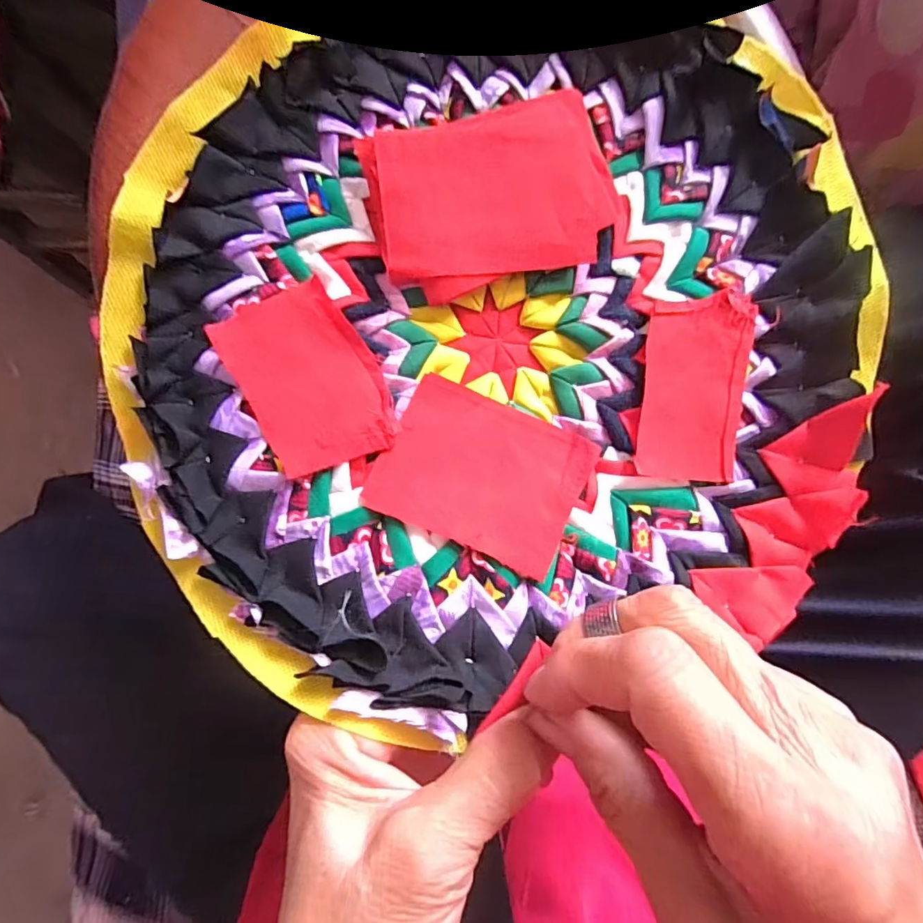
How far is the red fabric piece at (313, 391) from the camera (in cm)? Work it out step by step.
Opposite edges: (261, 299), (354, 460)
True size ≈ 6.9 cm
Apparent size = sqrt((354 - 261)^2 + (460 - 299)^2) = 186 px
Focal length ≈ 540 px
Distance = focal length * true size / apparent size = 540 * 6.9 / 186 = 20.0 cm
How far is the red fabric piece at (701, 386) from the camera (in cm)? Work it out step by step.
Opposite edges: (724, 290), (705, 483)
True size ≈ 7.4 cm
Apparent size = sqrt((724 - 705)^2 + (483 - 290)^2) = 194 px
Distance = focal length * true size / apparent size = 540 * 7.4 / 194 = 20.6 cm
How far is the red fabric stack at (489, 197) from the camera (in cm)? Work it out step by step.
Opposite edges: (372, 228), (607, 165)
True size ≈ 9.1 cm
Apparent size = sqrt((607 - 372)^2 + (228 - 165)^2) = 243 px
Distance = focal length * true size / apparent size = 540 * 9.1 / 243 = 20.2 cm
